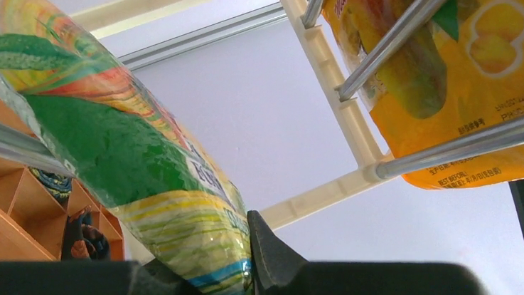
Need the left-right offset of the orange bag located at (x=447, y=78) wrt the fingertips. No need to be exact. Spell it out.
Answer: ten centimetres to the right
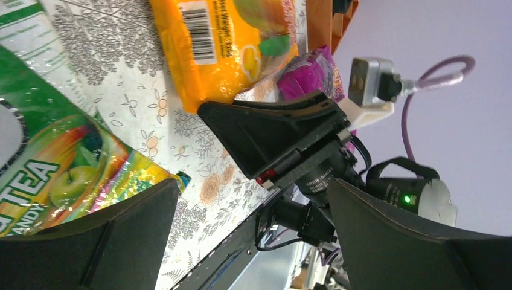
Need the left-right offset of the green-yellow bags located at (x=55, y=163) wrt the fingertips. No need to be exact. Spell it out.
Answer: nine centimetres to the left
